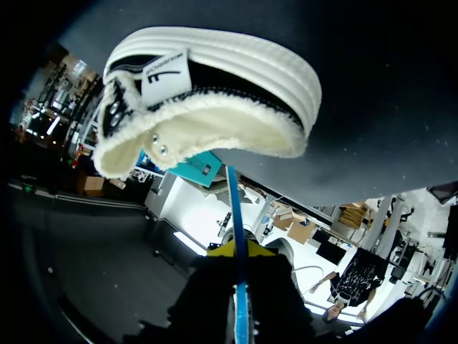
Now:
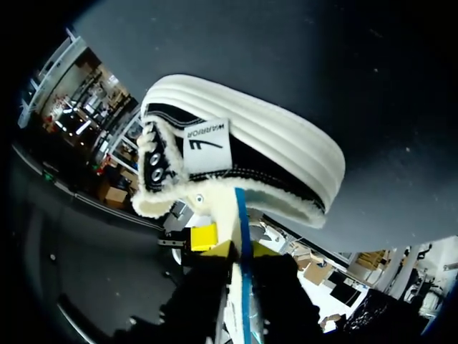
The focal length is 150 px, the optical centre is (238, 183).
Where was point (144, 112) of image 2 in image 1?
[106, 73]
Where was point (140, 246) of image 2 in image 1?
[126, 230]
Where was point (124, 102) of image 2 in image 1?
[91, 87]
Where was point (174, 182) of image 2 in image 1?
[131, 118]
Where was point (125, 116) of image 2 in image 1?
[93, 101]
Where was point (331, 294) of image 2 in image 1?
[317, 253]
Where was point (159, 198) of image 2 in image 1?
[116, 139]
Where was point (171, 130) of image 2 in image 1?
[131, 76]
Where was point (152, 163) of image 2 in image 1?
[112, 112]
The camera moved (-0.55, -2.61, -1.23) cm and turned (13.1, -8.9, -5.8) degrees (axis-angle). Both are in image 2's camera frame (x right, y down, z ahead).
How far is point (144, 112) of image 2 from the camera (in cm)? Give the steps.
Same point in image 1: (106, 73)
Lens distortion: too large to triangulate
Estimated depth ≈ 14.0 cm
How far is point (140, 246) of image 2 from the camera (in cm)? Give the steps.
Same point in image 1: (126, 230)
Lens distortion: too large to triangulate
Estimated depth ≈ 293.3 cm
